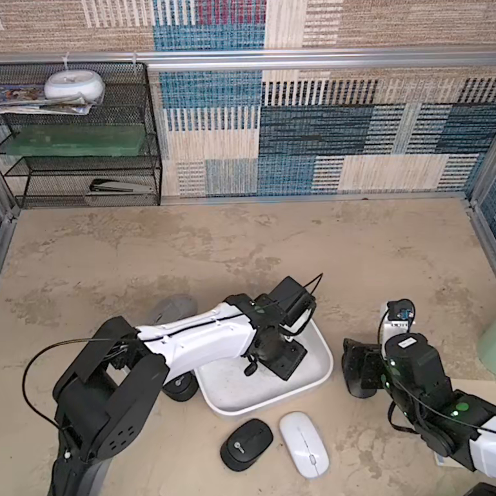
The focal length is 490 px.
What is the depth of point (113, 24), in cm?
91.6
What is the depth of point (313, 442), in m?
0.833
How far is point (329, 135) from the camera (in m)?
1.133
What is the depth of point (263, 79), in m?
1.024
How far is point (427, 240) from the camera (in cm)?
114.9
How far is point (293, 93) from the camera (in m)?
1.048
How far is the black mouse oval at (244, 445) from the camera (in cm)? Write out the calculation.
Opposite edges: (225, 469), (263, 421)
Actual size ~ 10.3 cm
Size in the image = sqrt((263 - 225)**2 + (469 - 421)**2) = 61 px
Distance from the camera = focal length * actual size / size in the image = 490 * 10.3 / 61 = 82.7 cm
